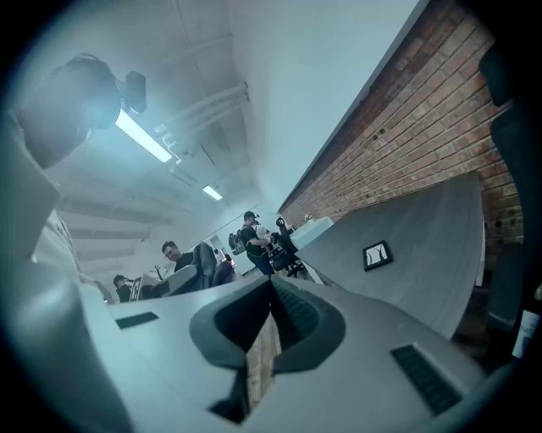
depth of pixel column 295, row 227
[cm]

about 403.9 cm

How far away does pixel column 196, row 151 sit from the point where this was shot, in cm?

about 213.5 cm

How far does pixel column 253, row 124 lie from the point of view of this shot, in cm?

about 190.5 cm

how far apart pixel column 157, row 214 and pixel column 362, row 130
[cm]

about 499.1 cm

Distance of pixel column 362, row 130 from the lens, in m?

about 0.697 m

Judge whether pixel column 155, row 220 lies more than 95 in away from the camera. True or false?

true

